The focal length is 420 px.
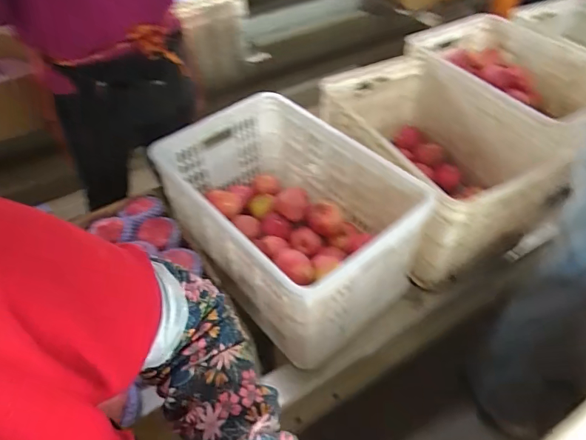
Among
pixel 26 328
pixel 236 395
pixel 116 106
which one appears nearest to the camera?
pixel 26 328

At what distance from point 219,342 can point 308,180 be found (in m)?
0.835

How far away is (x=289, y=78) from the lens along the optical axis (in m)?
2.337

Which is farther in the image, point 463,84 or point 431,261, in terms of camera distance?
point 463,84

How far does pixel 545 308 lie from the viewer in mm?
889

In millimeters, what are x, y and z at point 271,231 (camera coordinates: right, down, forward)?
(-53, 29, 1054)

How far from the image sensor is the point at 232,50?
145.3 cm

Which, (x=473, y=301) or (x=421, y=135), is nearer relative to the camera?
(x=473, y=301)

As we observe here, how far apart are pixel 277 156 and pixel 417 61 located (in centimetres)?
47.8

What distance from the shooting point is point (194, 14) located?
1125 mm

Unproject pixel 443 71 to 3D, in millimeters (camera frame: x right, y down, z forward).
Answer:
(409, -403, 1150)

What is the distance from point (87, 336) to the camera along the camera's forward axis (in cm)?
24.4

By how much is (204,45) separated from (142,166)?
57.6 centimetres

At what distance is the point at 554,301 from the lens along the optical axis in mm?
868

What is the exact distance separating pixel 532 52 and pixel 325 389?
3.792 feet

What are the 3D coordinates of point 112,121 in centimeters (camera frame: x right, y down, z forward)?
(-44.9, -24.5, 105.2)

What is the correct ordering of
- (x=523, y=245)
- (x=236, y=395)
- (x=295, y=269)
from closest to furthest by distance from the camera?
(x=236, y=395), (x=295, y=269), (x=523, y=245)

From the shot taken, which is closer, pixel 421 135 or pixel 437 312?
pixel 437 312

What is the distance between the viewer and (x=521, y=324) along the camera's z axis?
95.2 cm

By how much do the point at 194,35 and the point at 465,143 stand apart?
2.718 ft

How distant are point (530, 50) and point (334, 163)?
0.781m

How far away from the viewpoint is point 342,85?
3.837 feet

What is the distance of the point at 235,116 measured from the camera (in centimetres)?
104.1
